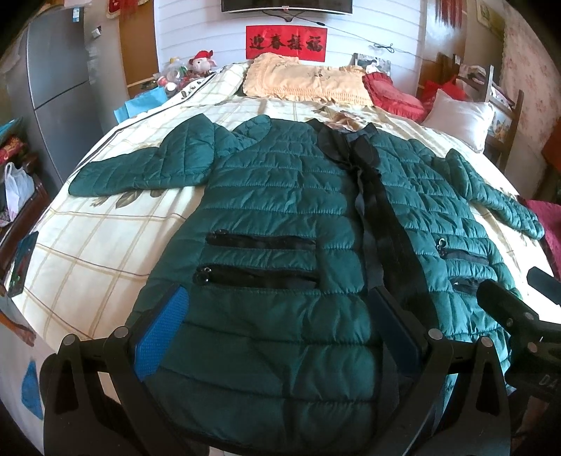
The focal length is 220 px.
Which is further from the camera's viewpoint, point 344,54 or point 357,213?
point 344,54

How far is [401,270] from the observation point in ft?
0.604

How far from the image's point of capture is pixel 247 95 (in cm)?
91.0

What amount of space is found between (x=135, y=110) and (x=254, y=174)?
0.987 metres

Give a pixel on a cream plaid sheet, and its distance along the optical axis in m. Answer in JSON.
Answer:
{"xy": [105, 239], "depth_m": 0.252}

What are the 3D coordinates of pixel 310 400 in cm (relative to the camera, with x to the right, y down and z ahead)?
(2.2, 11.2, 10.8)

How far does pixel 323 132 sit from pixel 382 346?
0.400 meters

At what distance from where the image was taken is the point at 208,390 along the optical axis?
0.114 metres

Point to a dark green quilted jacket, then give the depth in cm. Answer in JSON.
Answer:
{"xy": [281, 196], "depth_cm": 25.8}

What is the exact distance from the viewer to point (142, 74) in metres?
1.038

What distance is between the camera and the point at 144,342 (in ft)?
0.205

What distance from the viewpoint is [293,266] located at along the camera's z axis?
0.629 feet

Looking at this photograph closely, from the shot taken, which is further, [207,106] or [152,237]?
[207,106]

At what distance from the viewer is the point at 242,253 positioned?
20.6 cm

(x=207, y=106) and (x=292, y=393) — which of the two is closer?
(x=292, y=393)

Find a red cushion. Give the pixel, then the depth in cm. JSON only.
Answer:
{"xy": [393, 93], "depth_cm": 85.4}

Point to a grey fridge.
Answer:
(60,70)

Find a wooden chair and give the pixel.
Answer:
(505, 105)

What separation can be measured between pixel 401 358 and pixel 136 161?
484 millimetres

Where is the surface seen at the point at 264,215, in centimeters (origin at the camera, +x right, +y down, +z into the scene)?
(-1.5, -1.5, 23.9)

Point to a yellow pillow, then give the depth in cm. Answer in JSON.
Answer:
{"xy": [309, 81], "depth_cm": 89.0}

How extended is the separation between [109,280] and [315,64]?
1.439 metres

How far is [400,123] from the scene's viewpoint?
61.0 centimetres
